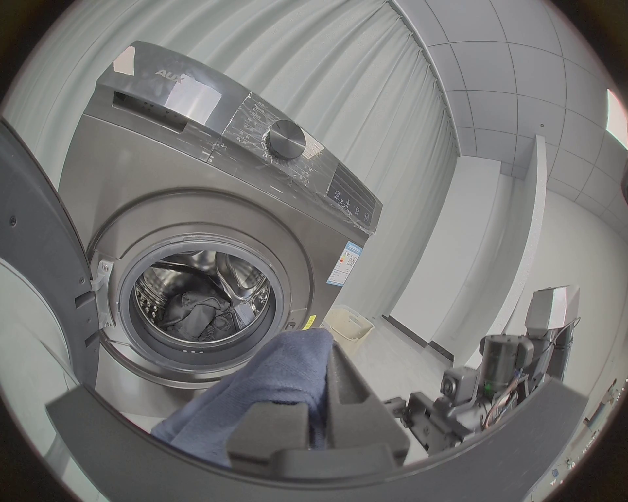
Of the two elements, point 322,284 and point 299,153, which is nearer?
point 299,153

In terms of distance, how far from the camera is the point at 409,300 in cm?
214.8

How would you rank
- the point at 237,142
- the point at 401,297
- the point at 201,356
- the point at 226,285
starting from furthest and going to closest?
the point at 401,297 > the point at 226,285 > the point at 201,356 > the point at 237,142

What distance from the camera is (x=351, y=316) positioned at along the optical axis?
104.5cm

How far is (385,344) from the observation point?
153.4 centimetres

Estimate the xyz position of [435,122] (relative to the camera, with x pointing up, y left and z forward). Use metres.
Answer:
(1.439, -1.367, 1.359)

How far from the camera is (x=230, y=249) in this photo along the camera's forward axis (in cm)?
24.6

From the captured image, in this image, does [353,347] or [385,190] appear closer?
[353,347]

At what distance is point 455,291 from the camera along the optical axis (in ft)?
5.883

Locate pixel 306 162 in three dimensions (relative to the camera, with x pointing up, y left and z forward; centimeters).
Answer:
(14.0, 1.2, 25.2)

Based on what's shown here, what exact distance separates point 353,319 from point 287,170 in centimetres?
102.0

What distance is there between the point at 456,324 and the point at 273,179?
2812mm

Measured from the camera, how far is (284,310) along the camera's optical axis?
0.359 metres

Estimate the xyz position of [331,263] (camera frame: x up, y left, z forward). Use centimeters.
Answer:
(-2.9, -3.9, 37.5)

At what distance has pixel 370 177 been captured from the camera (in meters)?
1.090

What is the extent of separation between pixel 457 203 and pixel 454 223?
0.323 m

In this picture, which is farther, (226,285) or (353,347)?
(353,347)

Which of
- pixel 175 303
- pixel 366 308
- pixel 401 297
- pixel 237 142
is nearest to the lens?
pixel 237 142

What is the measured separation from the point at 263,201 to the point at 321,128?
0.805 m

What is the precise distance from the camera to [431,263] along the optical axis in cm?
207.9

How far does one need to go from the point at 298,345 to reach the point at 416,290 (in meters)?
2.561

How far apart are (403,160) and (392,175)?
20.7cm

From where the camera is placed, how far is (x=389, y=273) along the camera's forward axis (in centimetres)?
178.9
